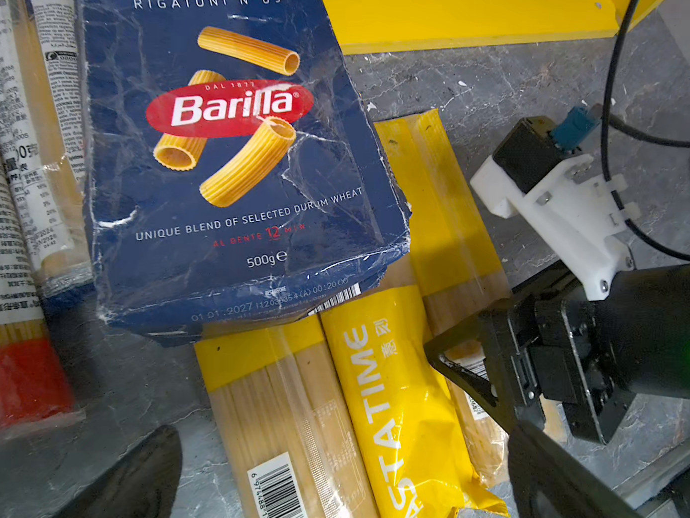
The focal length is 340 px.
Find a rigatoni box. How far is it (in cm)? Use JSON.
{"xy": [231, 143], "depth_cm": 17.7}
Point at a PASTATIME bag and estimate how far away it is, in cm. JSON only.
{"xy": [386, 413], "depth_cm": 20.1}
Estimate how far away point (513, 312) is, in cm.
16.2
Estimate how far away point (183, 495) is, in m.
0.20
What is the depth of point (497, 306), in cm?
17.0
